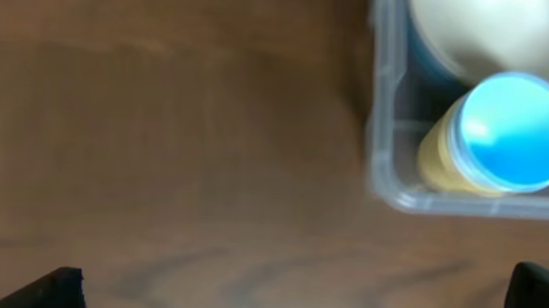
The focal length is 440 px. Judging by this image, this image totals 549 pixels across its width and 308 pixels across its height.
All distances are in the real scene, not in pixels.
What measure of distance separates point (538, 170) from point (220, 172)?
255 mm

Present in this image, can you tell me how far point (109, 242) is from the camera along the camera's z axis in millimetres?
398

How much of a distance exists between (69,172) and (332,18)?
290 mm

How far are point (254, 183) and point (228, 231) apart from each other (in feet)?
0.157

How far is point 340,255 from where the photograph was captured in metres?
0.394

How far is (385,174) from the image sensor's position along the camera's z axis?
272 millimetres

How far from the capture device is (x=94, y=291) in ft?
1.282

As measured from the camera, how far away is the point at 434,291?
1.273 ft

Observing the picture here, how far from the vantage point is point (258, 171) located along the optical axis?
16.07 inches

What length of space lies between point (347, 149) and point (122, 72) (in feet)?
0.746

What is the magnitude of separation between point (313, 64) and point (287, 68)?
0.084 ft

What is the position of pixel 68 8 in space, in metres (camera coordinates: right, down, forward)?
(-0.206, -0.146, 0.439)

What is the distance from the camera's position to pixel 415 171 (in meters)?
0.402

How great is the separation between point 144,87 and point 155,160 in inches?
2.86

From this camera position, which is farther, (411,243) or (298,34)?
(298,34)

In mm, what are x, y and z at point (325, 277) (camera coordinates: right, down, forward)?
(45, 108, 391)

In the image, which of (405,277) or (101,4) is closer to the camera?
(405,277)

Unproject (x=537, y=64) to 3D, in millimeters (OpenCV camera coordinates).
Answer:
(229, -78, 372)

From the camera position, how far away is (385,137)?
10.81 inches

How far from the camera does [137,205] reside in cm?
40.3

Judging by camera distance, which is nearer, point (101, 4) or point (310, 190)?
point (310, 190)
